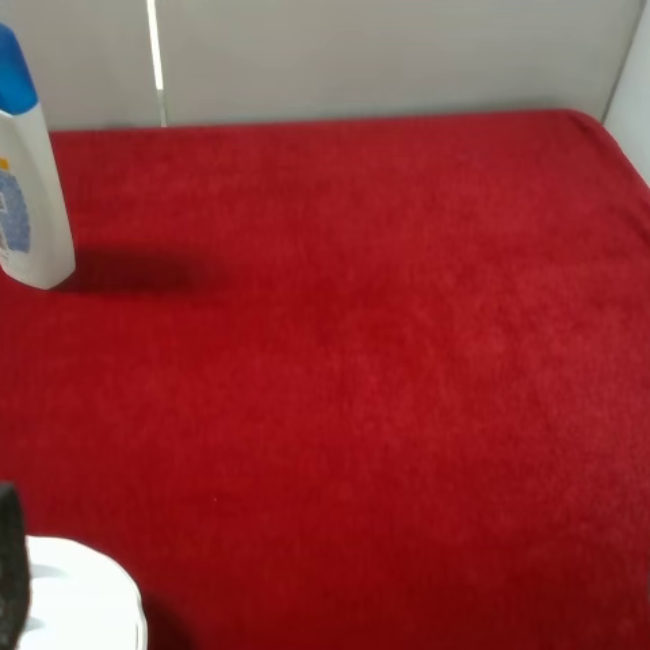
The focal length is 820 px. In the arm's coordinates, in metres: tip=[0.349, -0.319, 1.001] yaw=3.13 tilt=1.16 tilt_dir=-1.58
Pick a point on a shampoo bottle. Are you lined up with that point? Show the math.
Shampoo bottle: pixel (4, 155)
Going straight down, the gripper lands: below the picture
Gap right in the picture ≈ -0.159 m
Gap up in the picture ≈ 0.314 m
Picture right, in the arm's axes = (cos(yaw), sin(yaw)) = (cos(3.13), sin(3.13)) = (-1.000, 0.012)
Picture up, in the arm's axes = (-sin(yaw), cos(yaw)) = (-0.012, -1.000)
Move = gap right · picture right + gap up · picture up = -0.159 · (-1.000, 0.012) + 0.314 · (-0.012, -1.000) = (0.155, -0.316) m
Goal = tip + move = (0.349, -0.319) + (0.155, -0.316) = (0.504, -0.635) m
Length of the move = √(0.155² + (-0.316)²) = 0.352 m
Lined up (within 0.02 m)? 0.352 ≥ 0.02, so no
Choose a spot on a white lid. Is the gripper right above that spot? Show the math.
White lid: pixel (73, 603)
Going straight down, the gripper lands: below the picture
Gap right in the picture ≈ -0.097 m
Gap up in the picture ≈ 0.100 m
Picture right, in the arm's axes = (cos(yaw), sin(yaw)) = (cos(3.13), sin(3.13)) = (-1.000, 0.012)
Picture up, in the arm's axes = (-sin(yaw), cos(yaw)) = (-0.012, -1.000)
Move = gap right · picture right + gap up · picture up = -0.097 · (-1.000, 0.012) + 0.100 · (-0.012, -1.000) = (0.096, -0.101) m
Goal = tip + move = (0.349, -0.319) + (0.096, -0.101) = (0.445, -0.420) m
Length of the move = √(0.096² + (-0.101)²) = 0.139 m
Lined up (within 0.02 m)? 0.139 ≥ 0.02, so no
